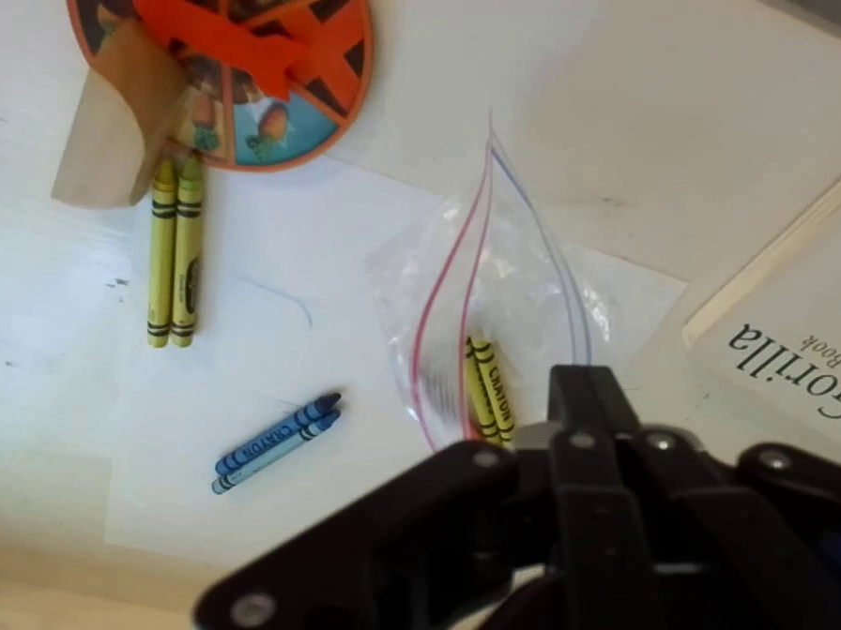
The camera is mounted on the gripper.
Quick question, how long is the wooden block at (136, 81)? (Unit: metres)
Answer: Around 0.06 m.
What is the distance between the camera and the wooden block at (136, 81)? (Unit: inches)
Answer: Around 8 in.
